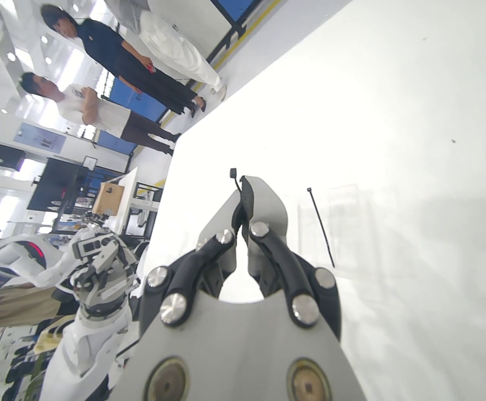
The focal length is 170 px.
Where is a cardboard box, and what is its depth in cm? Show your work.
Pixel: (107, 204)
Edges: (104, 213), (112, 184)
Span in the image = √((112 - 104)² + (213 - 184)²) = 30 px
Real span ≈ 28.0 cm
Depth = focal length · real span / span in the image = 170 · 28.0 / 30 = 158.7 cm
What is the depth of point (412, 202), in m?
0.18
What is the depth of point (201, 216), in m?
0.45
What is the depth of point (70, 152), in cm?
357.3
